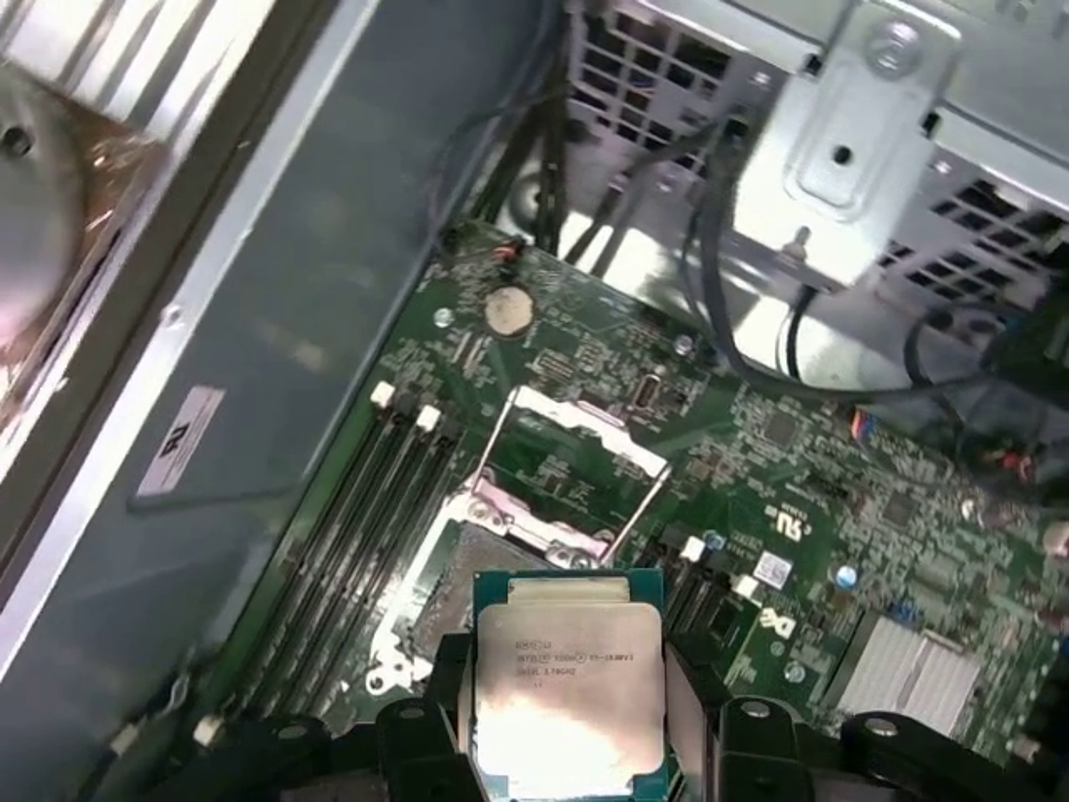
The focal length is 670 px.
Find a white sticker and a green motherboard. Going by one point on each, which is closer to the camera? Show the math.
White sticker: pixel (187, 430), depth ≈ 16.9 cm
Green motherboard: pixel (837, 572), depth ≈ 26.7 cm
Comparison: 16.9 < 26.7
Answer: white sticker
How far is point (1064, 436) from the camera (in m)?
0.27
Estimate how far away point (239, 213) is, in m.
0.13
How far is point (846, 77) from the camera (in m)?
0.20
